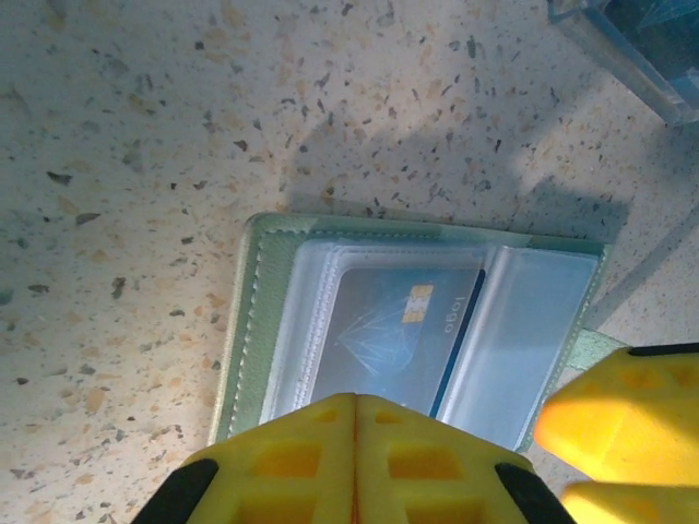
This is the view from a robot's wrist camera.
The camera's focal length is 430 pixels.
Input: Quick one: depth of the surface at <473, 346>?
Output: Measured from the camera, the surface at <473, 346> is 0.139 meters away.
Input: Checking: how far is the surface at <473, 346> from the surface at <134, 39>?
Output: The surface at <473, 346> and the surface at <134, 39> sit about 0.121 meters from each other.
Input: Do you think the surface at <524, 127> or the surface at <367, 301> is closer to the camera?
Output: In the comparison between the surface at <524, 127> and the surface at <367, 301>, the closer to the camera is the surface at <367, 301>.
Input: Judge whether the surface at <212, 389> lies more than 0.07 meters away from the camera. True or false?
Output: True
